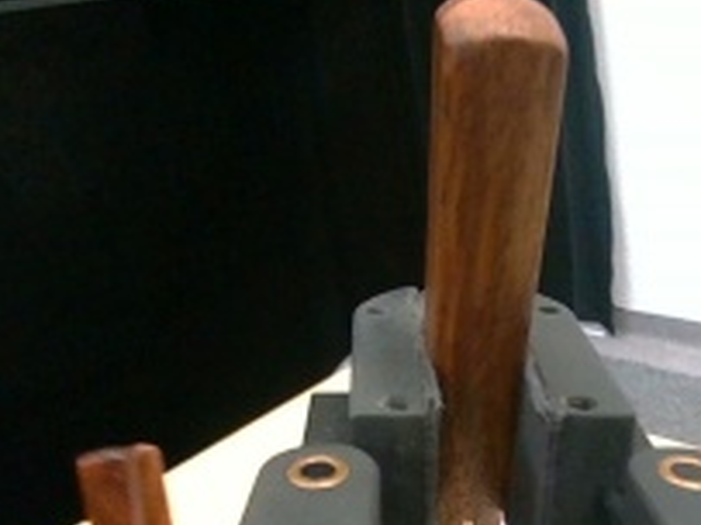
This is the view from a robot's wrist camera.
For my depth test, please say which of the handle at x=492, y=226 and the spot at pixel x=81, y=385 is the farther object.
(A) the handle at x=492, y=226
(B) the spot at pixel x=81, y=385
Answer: B
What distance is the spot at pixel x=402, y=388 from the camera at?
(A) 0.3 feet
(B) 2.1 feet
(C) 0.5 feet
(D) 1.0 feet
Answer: A
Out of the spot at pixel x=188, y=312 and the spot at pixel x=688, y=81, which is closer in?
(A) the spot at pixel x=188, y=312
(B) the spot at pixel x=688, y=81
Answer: A
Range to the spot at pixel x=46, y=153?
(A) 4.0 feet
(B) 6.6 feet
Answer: A
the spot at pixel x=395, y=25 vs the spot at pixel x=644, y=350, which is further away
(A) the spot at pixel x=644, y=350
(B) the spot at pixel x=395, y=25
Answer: A
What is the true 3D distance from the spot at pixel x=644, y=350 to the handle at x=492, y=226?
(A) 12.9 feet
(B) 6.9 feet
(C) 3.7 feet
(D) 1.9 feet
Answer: B
